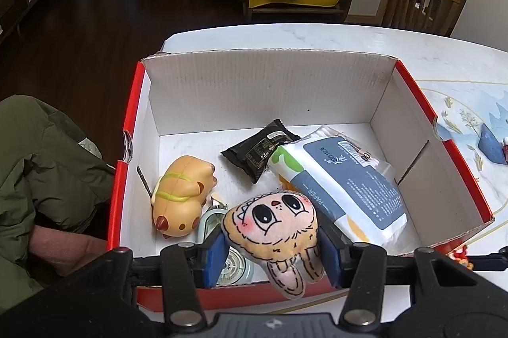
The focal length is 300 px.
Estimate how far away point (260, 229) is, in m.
0.133
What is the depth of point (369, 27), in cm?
57.7
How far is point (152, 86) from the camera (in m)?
0.279
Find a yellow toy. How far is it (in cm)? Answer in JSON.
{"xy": [180, 193], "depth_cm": 24.4}
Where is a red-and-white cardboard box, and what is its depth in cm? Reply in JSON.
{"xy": [197, 104], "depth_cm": 31.2}
